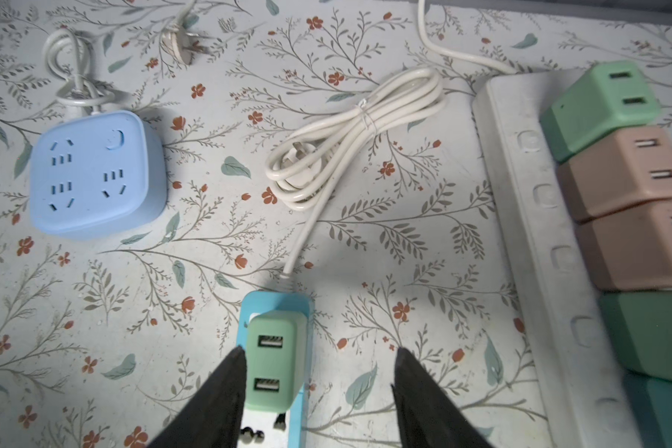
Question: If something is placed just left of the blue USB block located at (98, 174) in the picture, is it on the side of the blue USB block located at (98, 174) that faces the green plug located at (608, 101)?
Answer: no

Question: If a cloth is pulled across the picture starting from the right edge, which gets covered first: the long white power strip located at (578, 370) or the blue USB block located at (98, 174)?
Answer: the long white power strip

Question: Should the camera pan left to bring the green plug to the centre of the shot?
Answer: no

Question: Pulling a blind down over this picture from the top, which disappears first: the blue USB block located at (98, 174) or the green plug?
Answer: the green plug

